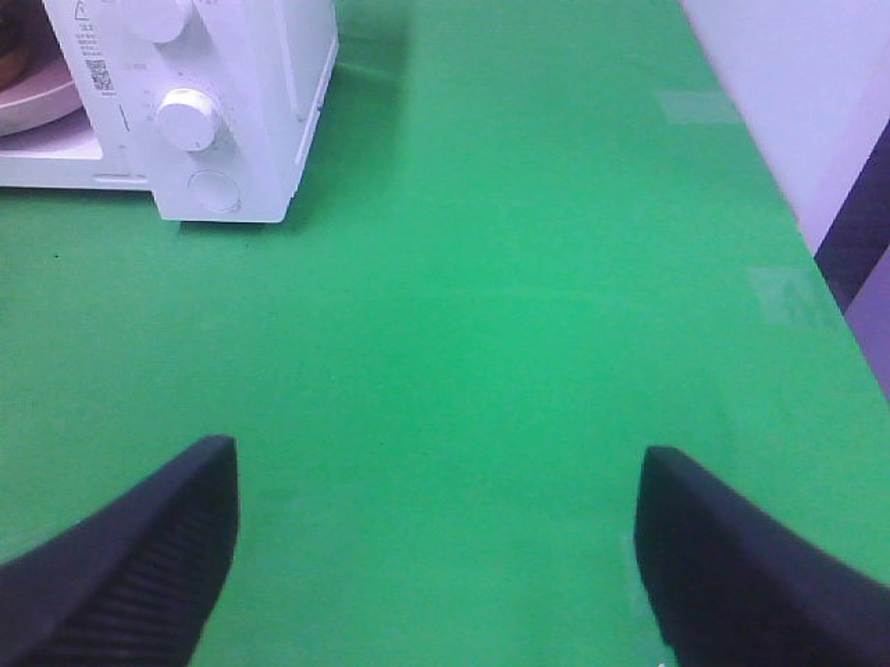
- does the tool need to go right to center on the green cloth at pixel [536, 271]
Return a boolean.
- true
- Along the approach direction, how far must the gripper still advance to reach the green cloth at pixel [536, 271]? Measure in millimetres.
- around 380 millimetres
